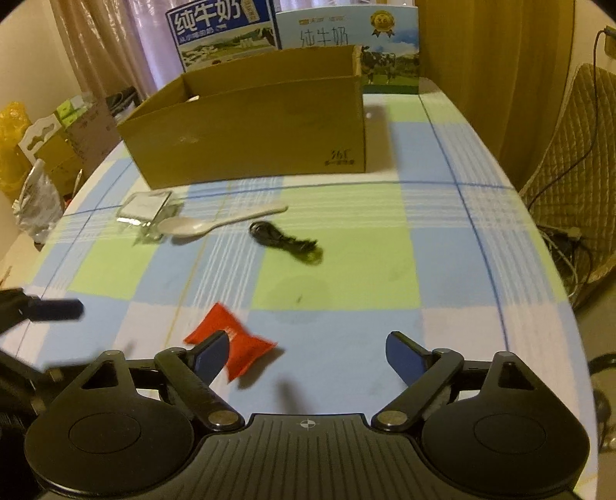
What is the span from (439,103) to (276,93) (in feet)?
1.233

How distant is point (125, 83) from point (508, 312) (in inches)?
79.19

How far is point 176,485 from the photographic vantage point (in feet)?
0.115

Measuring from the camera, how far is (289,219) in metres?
0.312

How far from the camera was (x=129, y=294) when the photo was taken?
27.9cm

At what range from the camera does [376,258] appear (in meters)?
0.263

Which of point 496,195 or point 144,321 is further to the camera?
point 496,195

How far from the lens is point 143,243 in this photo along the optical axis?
1.083 feet

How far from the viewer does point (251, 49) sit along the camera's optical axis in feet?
1.473

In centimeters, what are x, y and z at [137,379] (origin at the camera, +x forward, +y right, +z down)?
(7.8, -5.6, 3.7)

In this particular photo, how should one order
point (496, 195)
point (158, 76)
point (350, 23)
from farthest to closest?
point (158, 76) → point (350, 23) → point (496, 195)

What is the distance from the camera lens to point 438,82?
56.7 centimetres

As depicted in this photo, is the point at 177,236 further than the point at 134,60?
No

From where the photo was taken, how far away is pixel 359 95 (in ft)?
0.849

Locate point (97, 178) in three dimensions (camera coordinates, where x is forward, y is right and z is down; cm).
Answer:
(49.1, -46.4, -19.3)

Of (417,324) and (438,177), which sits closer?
(417,324)

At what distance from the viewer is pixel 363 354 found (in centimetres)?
20.8

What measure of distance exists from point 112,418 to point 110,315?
27.9 cm

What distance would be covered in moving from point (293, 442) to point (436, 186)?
13.15 inches

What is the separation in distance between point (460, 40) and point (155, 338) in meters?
0.828

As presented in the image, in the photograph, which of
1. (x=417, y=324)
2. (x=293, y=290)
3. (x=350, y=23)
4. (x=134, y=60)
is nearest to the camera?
(x=417, y=324)

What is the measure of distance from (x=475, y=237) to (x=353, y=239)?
129 mm

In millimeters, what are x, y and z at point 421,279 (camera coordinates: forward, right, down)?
(241, 101, 12)
